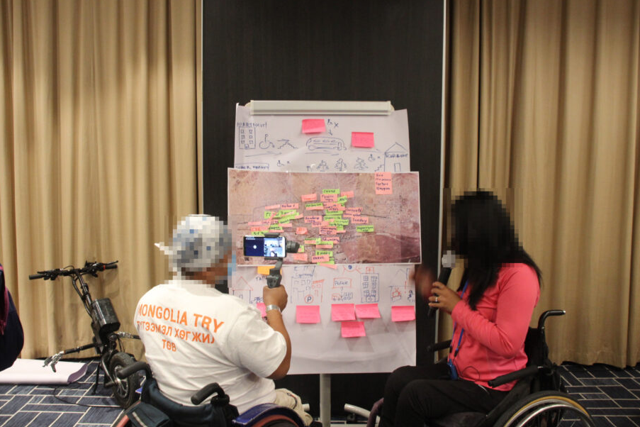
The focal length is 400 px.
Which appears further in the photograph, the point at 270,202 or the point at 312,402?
the point at 312,402

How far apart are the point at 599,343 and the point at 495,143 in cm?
158

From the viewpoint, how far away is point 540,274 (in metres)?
1.46

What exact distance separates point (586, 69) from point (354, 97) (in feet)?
5.90

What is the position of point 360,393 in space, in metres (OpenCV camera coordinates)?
(0.22, 0.99, 2.20)

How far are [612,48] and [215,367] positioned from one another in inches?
122

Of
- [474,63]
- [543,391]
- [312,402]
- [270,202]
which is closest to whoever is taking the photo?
[543,391]

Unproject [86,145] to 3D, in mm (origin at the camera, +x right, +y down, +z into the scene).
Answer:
(-1636, -476, 2810)

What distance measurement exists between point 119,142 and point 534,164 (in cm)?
287

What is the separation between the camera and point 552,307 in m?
2.78

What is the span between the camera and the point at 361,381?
2202 mm

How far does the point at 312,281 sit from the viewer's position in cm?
189

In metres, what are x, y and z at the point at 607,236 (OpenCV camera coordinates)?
(1.98, 0.16, 2.71)

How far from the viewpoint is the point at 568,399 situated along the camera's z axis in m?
1.31

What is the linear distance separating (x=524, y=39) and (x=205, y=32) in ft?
6.80

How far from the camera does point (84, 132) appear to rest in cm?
279

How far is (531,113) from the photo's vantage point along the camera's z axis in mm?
2657

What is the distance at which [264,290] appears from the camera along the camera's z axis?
4.58 ft

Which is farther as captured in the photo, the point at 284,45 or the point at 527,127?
the point at 527,127

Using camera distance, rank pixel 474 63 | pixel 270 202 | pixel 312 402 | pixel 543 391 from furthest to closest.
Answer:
pixel 474 63 → pixel 312 402 → pixel 270 202 → pixel 543 391

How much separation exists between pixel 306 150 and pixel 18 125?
221 cm

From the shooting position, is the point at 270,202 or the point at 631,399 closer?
the point at 270,202

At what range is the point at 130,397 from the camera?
2.25 meters
